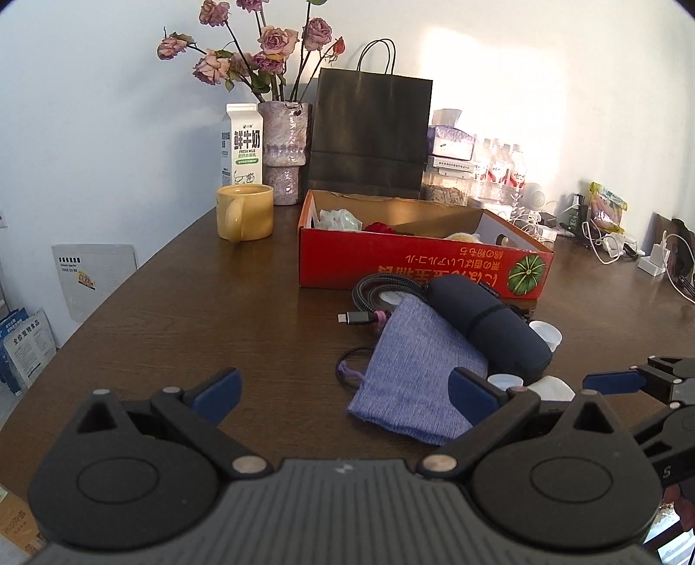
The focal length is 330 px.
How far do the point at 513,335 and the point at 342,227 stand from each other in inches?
10.75

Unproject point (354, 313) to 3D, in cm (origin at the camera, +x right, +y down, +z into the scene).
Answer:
(0.7, 1.9, 28.0)

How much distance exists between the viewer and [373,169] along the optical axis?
679 millimetres

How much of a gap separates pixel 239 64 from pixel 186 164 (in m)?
0.316

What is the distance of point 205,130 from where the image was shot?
715 millimetres

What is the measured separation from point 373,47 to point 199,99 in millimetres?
459

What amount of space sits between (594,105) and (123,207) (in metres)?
1.496

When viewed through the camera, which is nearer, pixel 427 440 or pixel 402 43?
pixel 427 440

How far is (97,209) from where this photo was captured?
2.575 feet

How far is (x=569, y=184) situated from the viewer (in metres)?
0.793

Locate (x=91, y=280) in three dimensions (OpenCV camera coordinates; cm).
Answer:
(-89.9, -3.7, 88.8)

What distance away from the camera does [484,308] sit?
0.279 m

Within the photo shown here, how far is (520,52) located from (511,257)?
2.376 feet

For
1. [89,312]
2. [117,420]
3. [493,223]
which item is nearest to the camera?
[117,420]

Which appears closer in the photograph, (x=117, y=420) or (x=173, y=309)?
(x=117, y=420)

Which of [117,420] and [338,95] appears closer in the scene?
[117,420]

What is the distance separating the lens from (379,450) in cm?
18.7

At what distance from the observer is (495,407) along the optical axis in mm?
95

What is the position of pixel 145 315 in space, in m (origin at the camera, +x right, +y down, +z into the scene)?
(-0.206, 0.025, 0.289)

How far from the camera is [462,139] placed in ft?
2.059

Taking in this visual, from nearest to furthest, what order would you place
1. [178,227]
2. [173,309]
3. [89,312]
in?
[173,309] < [178,227] < [89,312]

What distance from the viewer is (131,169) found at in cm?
74.2

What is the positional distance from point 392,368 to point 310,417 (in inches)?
2.69
